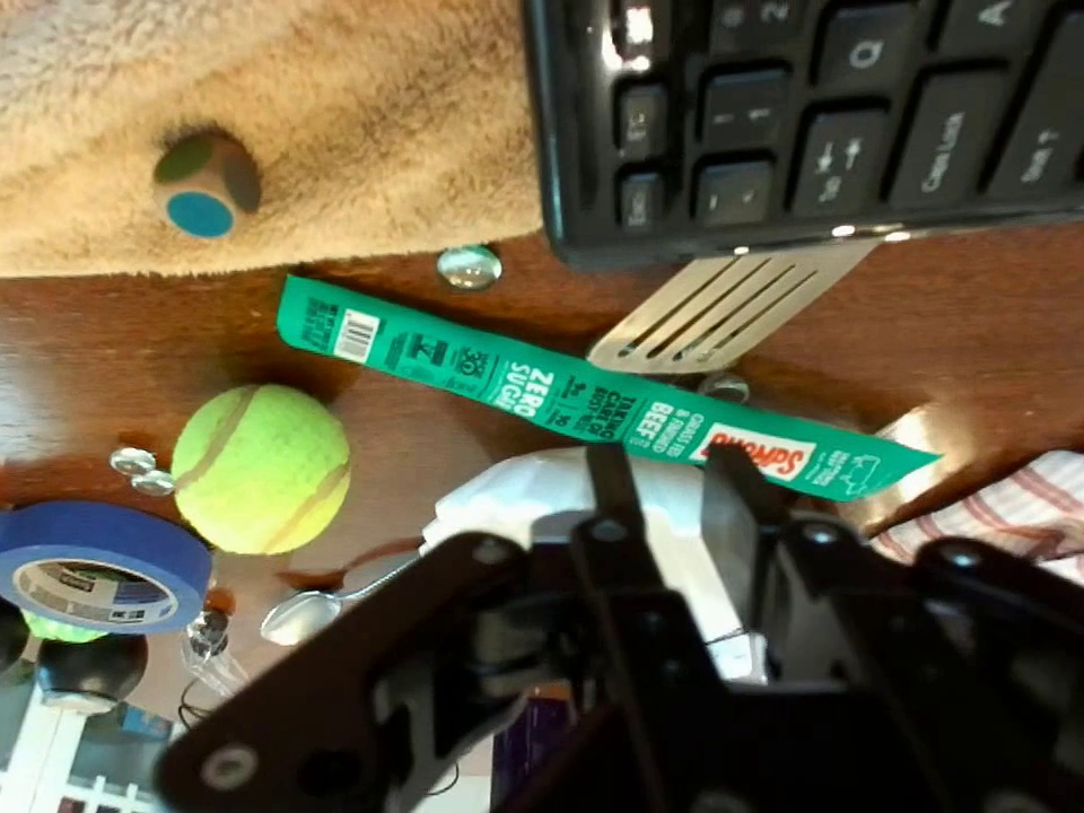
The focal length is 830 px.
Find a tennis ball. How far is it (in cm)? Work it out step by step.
Position in the image: (261, 469)
Endpoints: (168, 469), (350, 469)
Size in pixels = 350 − 168 = 182 px
True size ≈ 6.3 cm
Distance = focal length × true size / size in pixels = 830 × 6.3 / 182 = 28.7 cm
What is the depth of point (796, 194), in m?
0.161
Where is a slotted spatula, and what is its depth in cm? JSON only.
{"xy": [727, 312], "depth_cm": 24.2}
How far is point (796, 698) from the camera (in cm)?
9.4
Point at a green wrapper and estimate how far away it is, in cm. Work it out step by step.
Position in the image: (595, 395)
Endpoints: (278, 312), (890, 484)
Size in pixels = √((890 − 278)² + (484 − 312)²) = 636 px
True size ≈ 24.2 cm
Distance = focal length × true size / size in pixels = 830 × 24.2 / 636 = 31.6 cm
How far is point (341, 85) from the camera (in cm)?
19.7
